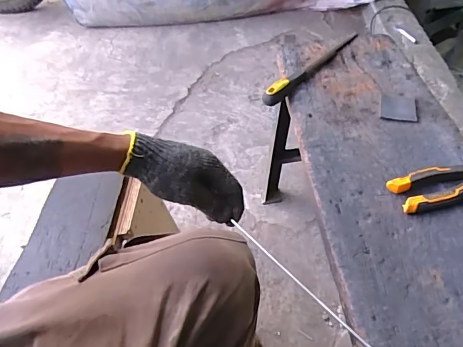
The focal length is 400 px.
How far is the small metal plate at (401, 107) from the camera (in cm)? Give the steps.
Endpoints: (379, 107), (417, 110)
Actual size ≈ 6.2 cm
Size in pixels = √((417 − 379)² + (110 − 107)²) = 38 px
Distance = focal length × actual size ÷ size in pixels = 400 × 6.2 ÷ 38 = 65.3 cm
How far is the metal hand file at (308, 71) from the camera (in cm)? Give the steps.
Endpoints: (263, 102), (358, 33)
Actual size ≈ 22.1 cm
Size in pixels = √((358 − 263)² + (102 − 33)²) = 117 px
Distance = focal length × actual size ÷ size in pixels = 400 × 22.1 ÷ 117 = 75.6 cm
